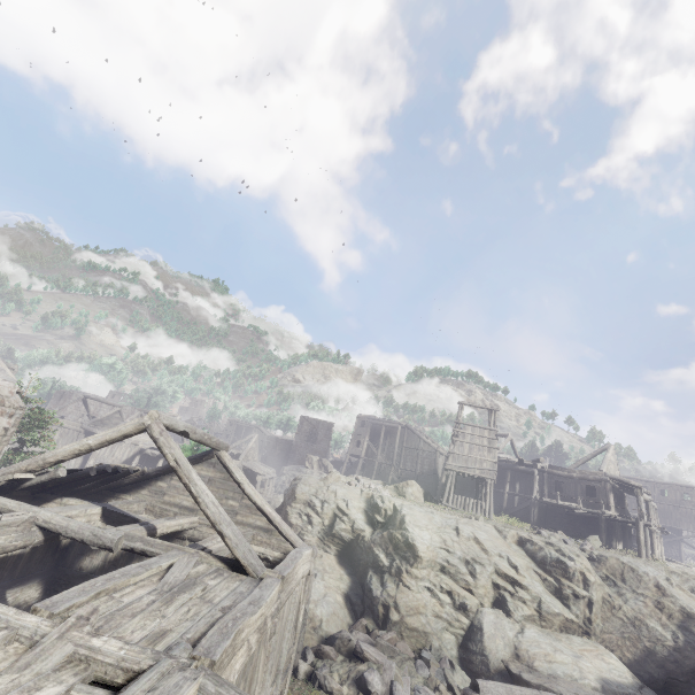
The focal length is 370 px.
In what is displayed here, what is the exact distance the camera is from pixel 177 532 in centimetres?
1360

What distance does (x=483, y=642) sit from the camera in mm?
16169

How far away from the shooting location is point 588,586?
19.0 m

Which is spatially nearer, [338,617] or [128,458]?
[338,617]

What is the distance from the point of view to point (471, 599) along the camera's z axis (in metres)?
18.0

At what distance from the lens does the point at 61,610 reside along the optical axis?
5.42 meters

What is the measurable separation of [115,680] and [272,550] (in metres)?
9.30

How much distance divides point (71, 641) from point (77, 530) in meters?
5.76

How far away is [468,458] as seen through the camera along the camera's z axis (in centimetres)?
2870

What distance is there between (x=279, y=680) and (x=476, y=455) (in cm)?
2185

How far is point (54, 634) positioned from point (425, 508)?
20.9 meters

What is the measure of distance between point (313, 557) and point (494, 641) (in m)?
9.89

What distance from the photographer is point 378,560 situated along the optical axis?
19.7 metres

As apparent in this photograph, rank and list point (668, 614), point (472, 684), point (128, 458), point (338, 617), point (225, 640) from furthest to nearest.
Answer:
point (128, 458), point (668, 614), point (338, 617), point (472, 684), point (225, 640)

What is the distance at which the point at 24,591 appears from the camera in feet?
41.6

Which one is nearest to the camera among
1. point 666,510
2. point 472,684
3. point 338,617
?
point 472,684

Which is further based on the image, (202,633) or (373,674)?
(373,674)

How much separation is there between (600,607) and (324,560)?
586 inches

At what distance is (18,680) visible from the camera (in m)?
4.19

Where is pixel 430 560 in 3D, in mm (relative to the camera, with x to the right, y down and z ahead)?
(4263, 11115, 18867)

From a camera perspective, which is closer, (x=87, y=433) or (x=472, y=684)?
(x=472, y=684)

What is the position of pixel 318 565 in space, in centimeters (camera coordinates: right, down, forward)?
(-164, 1257, 2082)

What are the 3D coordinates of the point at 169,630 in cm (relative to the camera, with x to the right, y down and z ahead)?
(-281, 450, 579)
